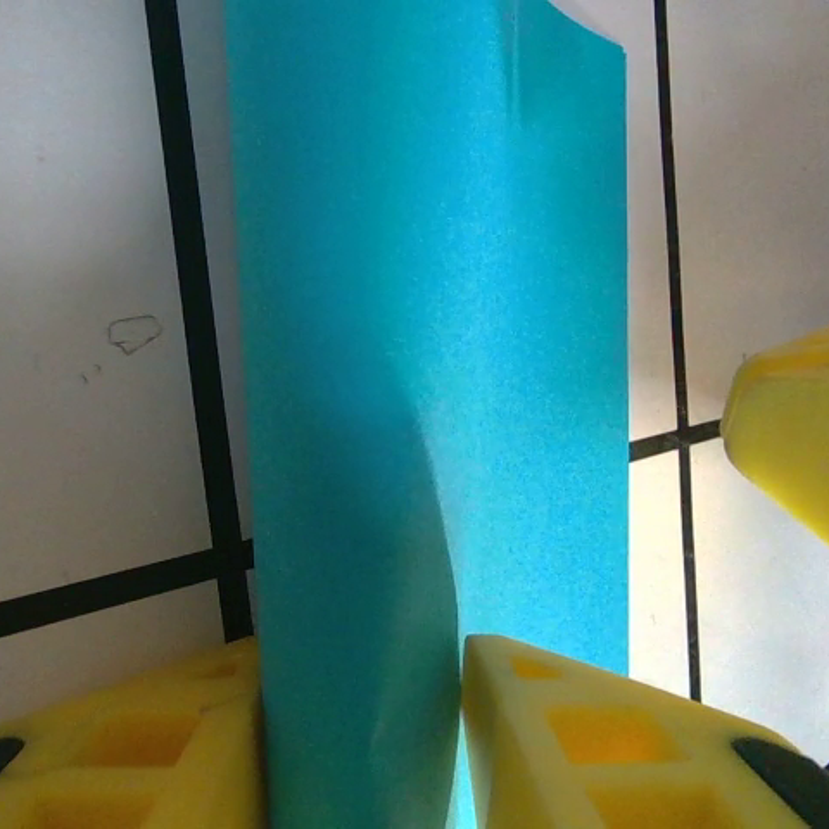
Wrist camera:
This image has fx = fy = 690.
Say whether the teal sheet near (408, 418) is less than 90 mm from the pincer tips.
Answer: Yes
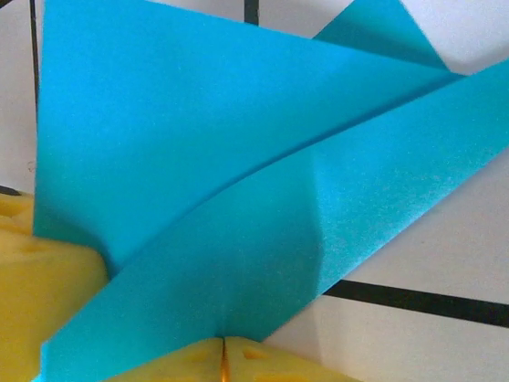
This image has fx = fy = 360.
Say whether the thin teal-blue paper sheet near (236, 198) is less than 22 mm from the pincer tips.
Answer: No
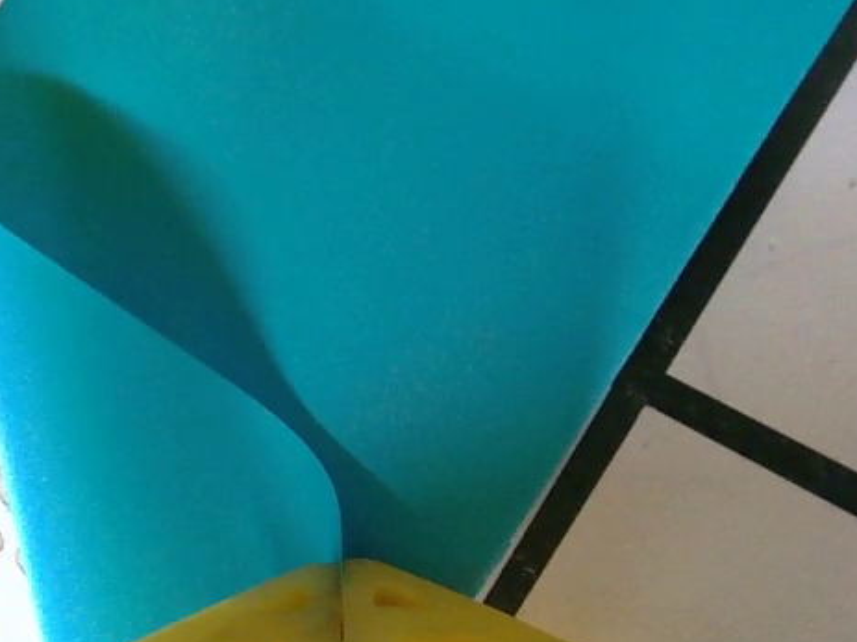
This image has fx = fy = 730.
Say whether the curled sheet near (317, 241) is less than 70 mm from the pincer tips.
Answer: Yes
